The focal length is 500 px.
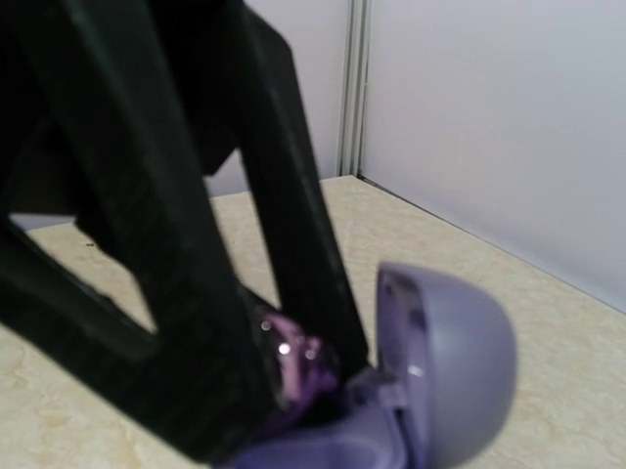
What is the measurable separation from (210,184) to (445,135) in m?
0.39

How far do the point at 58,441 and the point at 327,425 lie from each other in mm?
339

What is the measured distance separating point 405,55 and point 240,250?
43.6 cm

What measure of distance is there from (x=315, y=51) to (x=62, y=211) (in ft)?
2.60

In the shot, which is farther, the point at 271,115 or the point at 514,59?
the point at 514,59

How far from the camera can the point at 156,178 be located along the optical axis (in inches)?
2.20

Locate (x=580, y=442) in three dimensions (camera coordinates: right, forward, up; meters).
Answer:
(0.212, 0.342, -0.161)

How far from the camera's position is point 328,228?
0.291 ft

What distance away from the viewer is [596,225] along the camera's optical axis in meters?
0.56

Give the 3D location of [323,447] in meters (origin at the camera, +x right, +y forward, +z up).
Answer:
(0.002, 0.064, -0.028)

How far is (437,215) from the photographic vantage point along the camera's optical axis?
79.9cm

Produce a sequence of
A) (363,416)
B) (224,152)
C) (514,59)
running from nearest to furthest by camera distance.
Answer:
(363,416) < (224,152) < (514,59)

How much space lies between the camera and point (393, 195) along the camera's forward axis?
0.89 m

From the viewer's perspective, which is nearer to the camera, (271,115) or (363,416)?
(363,416)

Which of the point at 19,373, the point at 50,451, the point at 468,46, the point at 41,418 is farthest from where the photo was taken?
the point at 468,46

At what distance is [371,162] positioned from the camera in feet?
3.03

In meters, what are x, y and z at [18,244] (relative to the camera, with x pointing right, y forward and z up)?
(-0.047, 0.074, -0.002)

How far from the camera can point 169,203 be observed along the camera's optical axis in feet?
0.18

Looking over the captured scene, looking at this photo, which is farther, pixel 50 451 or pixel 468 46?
pixel 468 46

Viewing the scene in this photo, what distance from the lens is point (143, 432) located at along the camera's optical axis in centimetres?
34.1

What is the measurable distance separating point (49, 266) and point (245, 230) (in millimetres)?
602

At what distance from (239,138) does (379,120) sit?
818 mm

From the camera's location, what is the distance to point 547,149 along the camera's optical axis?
0.60m
